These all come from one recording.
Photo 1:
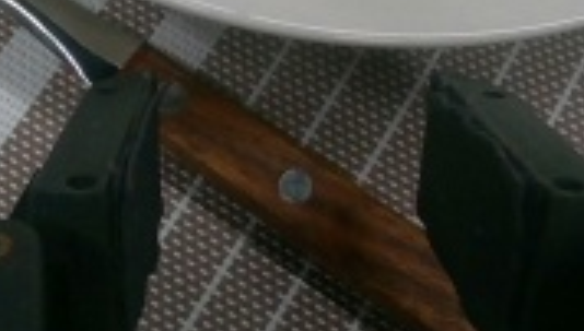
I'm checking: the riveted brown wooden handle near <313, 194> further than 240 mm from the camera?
No
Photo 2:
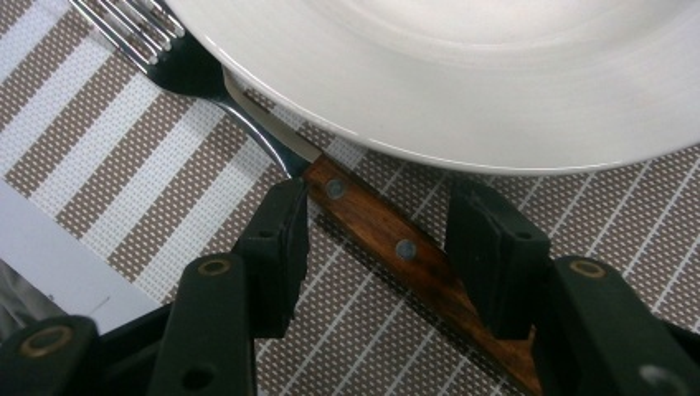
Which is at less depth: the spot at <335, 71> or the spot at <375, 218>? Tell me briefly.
Looks like the spot at <335, 71>.
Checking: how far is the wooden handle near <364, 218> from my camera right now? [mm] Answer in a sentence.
It's about 111 mm away.
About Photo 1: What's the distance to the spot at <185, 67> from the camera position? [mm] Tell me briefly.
Approximately 136 mm.
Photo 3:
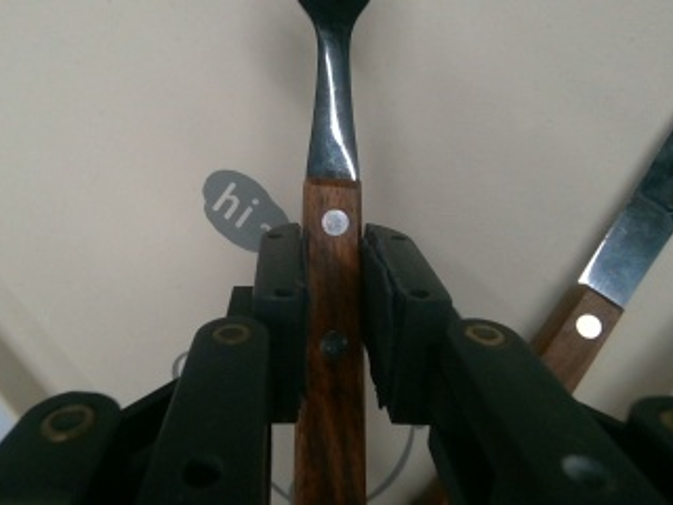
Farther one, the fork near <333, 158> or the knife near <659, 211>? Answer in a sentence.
My answer is the knife.
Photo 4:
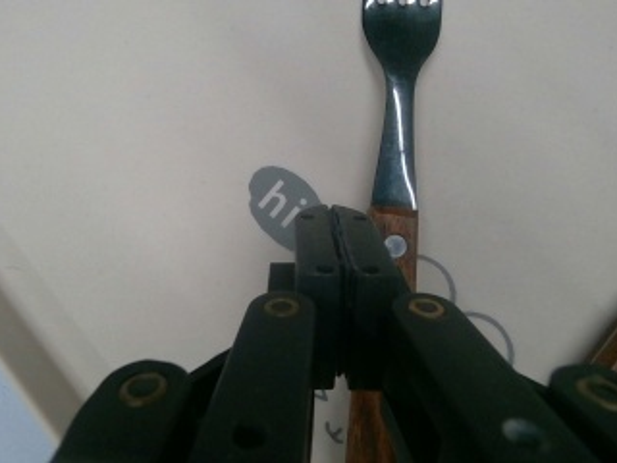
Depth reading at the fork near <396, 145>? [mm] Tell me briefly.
About 121 mm from the camera.
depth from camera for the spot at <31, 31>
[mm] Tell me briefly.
Around 130 mm.
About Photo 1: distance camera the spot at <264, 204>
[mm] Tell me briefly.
Roughly 128 mm.
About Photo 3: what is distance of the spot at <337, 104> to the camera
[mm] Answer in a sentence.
It's about 97 mm away.
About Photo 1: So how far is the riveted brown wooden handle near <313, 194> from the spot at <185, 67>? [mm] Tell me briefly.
Looks like 35 mm.
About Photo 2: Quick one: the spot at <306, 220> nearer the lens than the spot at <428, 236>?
Yes
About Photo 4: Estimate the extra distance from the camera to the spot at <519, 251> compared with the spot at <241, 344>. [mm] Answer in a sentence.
It's 56 mm farther away.
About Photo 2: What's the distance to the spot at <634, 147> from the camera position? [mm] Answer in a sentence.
It's 84 mm away.
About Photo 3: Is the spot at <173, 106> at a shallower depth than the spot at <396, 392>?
No
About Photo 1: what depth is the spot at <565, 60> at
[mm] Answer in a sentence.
It's about 147 mm away.
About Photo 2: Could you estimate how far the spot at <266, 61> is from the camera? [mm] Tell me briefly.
Roughly 86 mm.
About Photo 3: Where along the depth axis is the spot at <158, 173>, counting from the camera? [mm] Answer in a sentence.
Its depth is about 136 mm.
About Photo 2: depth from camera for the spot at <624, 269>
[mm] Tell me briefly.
Somewhere near 116 mm.
